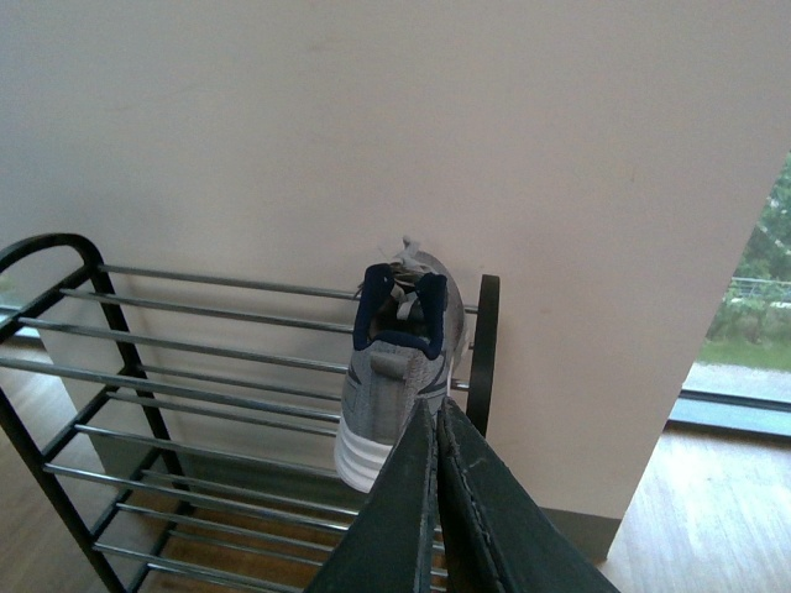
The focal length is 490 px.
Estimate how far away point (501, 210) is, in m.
0.511
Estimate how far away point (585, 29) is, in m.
0.413
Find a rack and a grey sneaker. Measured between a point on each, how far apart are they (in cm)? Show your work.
Rack: pixel (155, 340), depth ≈ 62.4 cm
Grey sneaker: pixel (391, 336), depth ≈ 31.6 cm
Difference in the image plane ≈ 30.5 cm
Depth difference = 62.4 − 31.6 = 30.8 cm
Total distance = √(difference in the image plane² + depth difference²) = √(30.5² + 30.8²) = 43.3 cm
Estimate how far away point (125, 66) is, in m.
0.501
